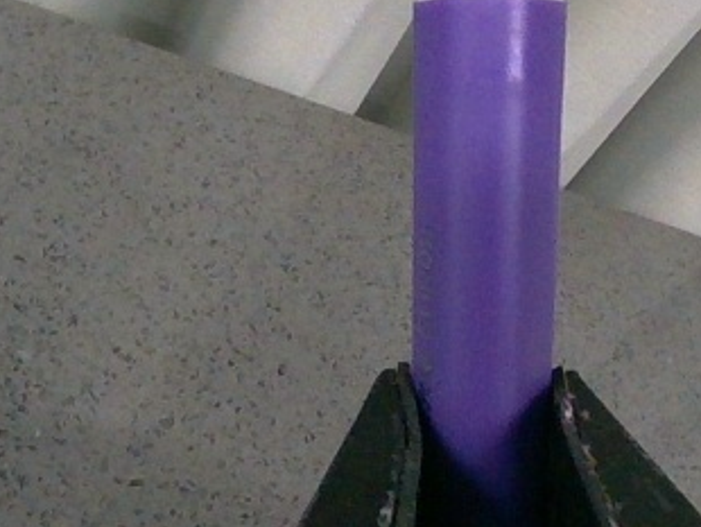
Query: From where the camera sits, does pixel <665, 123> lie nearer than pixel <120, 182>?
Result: no
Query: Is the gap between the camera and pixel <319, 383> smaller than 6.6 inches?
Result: no
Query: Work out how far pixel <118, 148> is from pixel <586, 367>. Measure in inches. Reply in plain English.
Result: Around 8.3 inches.
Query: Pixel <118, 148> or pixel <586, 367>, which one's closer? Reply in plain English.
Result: The closer one is pixel <118, 148>.
